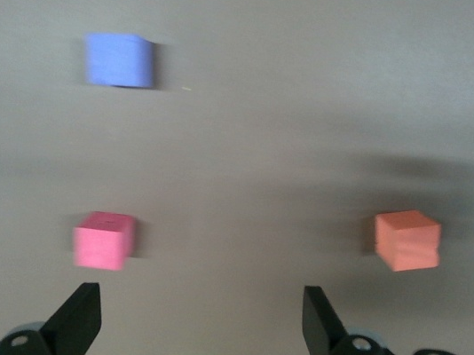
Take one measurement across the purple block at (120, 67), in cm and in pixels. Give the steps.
Actual size ≈ 6.0 cm
Opposite edges: (120, 34), (120, 86)
Size in the image = 86 - 34 = 52 px
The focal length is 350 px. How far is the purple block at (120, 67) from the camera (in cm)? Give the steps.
Distance = focal length * actual size / size in the image = 350 * 6.0 / 52 = 40.4 cm
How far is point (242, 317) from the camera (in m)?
0.563
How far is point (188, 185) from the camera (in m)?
0.505
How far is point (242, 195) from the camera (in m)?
0.508
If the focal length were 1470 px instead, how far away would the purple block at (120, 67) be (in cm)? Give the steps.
Distance = focal length * actual size / size in the image = 1470 * 6.0 / 52 = 169.6 cm
